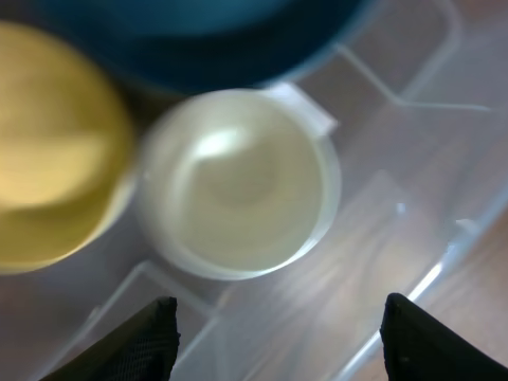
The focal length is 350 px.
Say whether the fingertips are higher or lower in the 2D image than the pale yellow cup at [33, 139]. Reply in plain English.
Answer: In the 2D image, the fingertips appear lower than the pale yellow cup at [33, 139].
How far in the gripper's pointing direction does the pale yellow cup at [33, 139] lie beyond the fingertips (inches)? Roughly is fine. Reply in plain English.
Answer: Looks like 5 inches.
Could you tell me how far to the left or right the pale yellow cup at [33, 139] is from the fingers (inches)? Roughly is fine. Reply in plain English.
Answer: Roughly 6 inches left.
